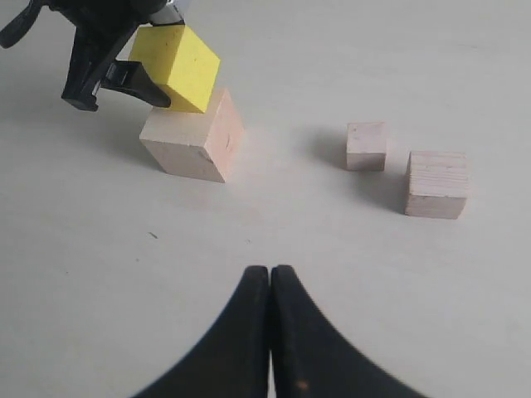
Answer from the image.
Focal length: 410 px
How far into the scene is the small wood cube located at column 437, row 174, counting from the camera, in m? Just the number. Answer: 0.385
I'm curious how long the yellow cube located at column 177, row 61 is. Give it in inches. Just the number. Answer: 3.6
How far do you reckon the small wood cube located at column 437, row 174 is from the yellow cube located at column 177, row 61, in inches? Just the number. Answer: 10.3
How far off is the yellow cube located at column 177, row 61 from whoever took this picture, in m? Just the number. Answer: 0.373
